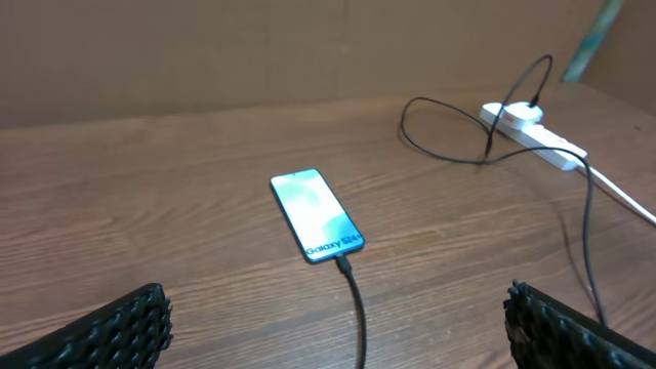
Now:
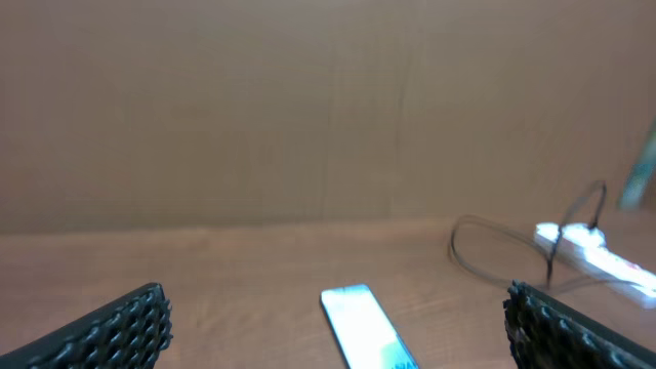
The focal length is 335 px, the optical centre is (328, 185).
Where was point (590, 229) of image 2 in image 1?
[531, 106]
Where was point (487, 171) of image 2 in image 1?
[442, 47]
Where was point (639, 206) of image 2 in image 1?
[579, 79]
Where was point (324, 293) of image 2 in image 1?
[274, 179]
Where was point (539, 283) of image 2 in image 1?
[477, 158]
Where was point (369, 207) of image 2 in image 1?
[319, 89]
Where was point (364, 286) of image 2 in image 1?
[314, 170]
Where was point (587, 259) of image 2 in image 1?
[523, 130]
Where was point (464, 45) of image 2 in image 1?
out of view
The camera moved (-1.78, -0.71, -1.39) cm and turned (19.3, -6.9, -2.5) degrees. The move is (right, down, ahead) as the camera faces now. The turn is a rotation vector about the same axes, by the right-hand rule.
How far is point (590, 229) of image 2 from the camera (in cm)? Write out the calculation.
Match in image 1: (531, 106)
Lens distortion: small
Without the rotation = (531, 106) rotated by (-19.3, 6.9, 2.5) degrees = (587, 229)
Parallax in x = 587 - 590 = -3 px, too small to triangulate
Depth ≈ 60.2 cm
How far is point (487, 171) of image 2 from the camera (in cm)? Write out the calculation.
Match in image 1: (442, 47)
Lens distortion: small
Without the rotation = (442, 47) rotated by (-19.3, 6.9, 2.5) degrees = (482, 169)
Parallax in x = 482 - 487 = -5 px, too small to triangulate
Depth ≈ 75.5 cm
